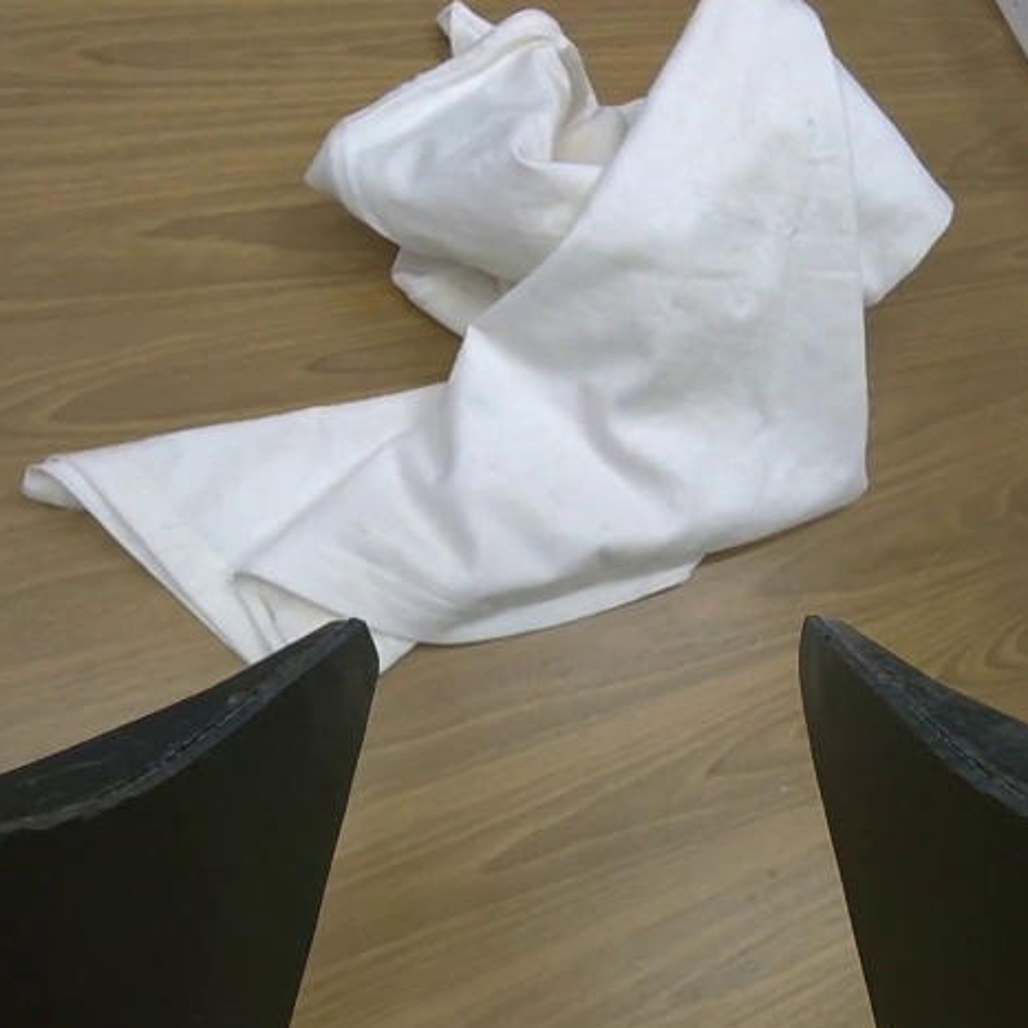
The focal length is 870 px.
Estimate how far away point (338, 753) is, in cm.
13.1
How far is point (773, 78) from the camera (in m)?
0.321
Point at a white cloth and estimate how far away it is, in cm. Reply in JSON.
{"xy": [654, 270], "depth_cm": 31.8}
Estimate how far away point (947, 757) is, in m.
0.085
